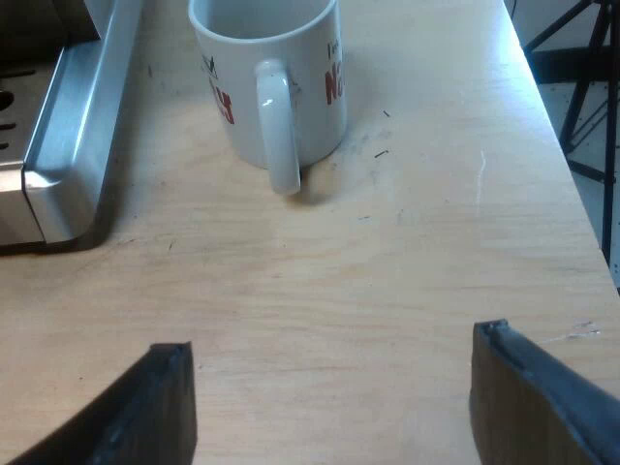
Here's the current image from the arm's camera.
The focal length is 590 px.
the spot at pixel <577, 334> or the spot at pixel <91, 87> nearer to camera The spot at pixel <577, 334>
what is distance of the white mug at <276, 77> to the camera 11.7 inches
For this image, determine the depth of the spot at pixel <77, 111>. 13.4 inches
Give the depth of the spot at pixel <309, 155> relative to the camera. 14.2 inches
